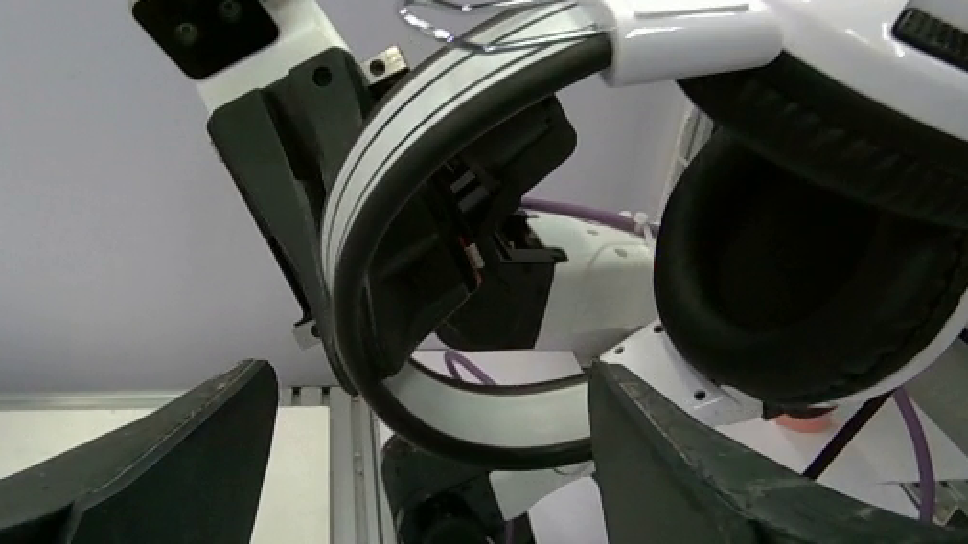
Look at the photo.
<question>Does a tool sliding straight from the ear cup @ <855, 96> to the headband @ <432, 133> move toward the image's left edge?</question>
<answer>yes</answer>
<question>If a spotlight sweeping sideways lit the ear cup @ <855, 96> first and then the headband @ <432, 133>, which way was it moving, left or right?</question>
<answer>left</answer>
